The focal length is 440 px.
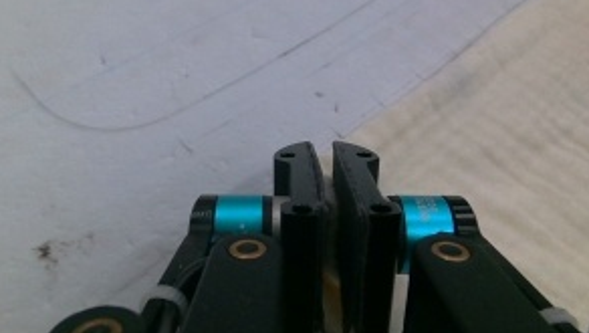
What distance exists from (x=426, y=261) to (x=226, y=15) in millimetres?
110

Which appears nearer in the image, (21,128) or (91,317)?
(91,317)

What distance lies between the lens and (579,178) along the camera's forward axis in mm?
137

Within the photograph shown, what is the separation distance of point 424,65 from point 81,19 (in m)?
0.11

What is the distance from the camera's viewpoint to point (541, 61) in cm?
16.1

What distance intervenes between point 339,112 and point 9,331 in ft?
0.33

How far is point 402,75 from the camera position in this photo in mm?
146

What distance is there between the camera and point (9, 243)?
0.10m

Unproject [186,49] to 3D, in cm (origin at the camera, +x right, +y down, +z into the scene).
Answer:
(-3.4, -3.7, 13.6)

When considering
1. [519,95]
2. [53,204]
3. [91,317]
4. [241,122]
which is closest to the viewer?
[91,317]

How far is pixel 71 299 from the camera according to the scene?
0.315ft

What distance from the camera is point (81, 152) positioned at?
0.11m

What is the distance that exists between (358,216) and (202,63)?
80mm

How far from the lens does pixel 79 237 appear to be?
10.3cm

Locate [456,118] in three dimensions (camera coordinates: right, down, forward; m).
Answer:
(0.052, -0.015, 0.141)

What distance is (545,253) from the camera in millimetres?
122

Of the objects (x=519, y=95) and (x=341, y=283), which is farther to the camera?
(x=519, y=95)

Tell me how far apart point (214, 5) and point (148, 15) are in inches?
0.88

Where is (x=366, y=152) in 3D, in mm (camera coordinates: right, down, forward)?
(16, -3, 98)

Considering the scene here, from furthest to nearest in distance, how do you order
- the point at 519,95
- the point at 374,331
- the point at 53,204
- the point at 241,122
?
the point at 519,95 → the point at 241,122 → the point at 53,204 → the point at 374,331

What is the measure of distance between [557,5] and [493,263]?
6.18 inches

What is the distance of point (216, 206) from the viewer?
0.08 metres

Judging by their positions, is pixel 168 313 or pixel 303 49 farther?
pixel 303 49
